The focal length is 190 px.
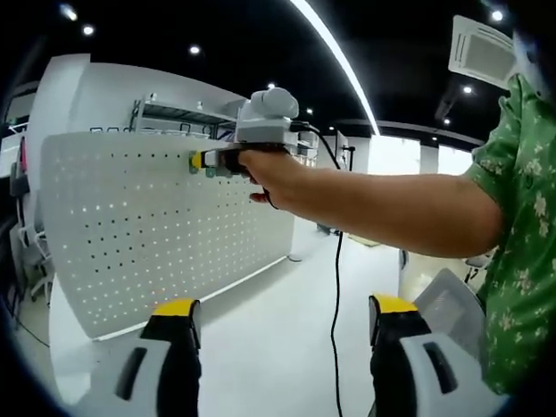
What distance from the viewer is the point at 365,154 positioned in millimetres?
5084

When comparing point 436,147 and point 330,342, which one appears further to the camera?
point 436,147

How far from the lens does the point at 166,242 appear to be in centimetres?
30.9

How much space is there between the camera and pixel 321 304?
434 mm

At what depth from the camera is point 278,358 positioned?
262mm

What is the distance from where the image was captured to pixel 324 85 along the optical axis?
10.311 feet

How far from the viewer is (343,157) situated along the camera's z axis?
226.8 centimetres

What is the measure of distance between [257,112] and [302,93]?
4.283 meters

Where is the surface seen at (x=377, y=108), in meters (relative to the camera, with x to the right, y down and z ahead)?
(2.427, -2.465, 3.674)

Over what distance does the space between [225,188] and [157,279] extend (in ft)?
0.809

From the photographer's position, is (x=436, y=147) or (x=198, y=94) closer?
(x=198, y=94)

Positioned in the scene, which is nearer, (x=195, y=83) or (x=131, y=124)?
(x=131, y=124)

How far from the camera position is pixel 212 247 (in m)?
0.409

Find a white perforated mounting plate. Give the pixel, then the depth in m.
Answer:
[142,225], 0.264 m

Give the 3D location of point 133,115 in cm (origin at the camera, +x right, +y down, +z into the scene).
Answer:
(-191.6, -123.3, 171.3)

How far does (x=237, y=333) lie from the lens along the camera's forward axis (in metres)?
0.316

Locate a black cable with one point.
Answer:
(337, 287)

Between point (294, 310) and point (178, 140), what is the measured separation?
17.50 inches

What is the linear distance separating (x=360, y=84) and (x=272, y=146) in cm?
299.2
